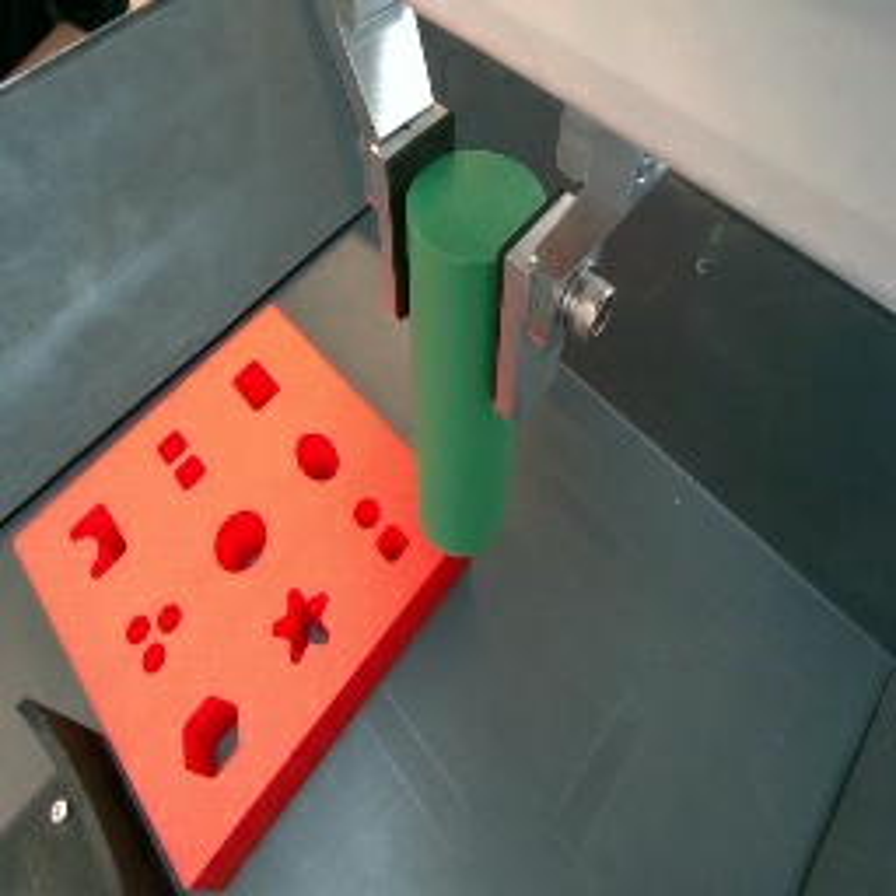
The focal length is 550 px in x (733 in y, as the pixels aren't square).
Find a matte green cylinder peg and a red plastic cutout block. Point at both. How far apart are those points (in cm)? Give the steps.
Matte green cylinder peg: at (467, 351), depth ≈ 13.4 cm
Red plastic cutout block: at (211, 579), depth ≈ 35.8 cm
Gap across the image ≈ 17.6 cm
Depth gap = 35.8 − 13.4 = 22.4 cm
Straight-line distance = √(gap across the image² + depth gap²) = √(17.6² + 22.4²) = 28.5 cm
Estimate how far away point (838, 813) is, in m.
0.32
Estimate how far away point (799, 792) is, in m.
0.34
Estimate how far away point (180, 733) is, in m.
0.32
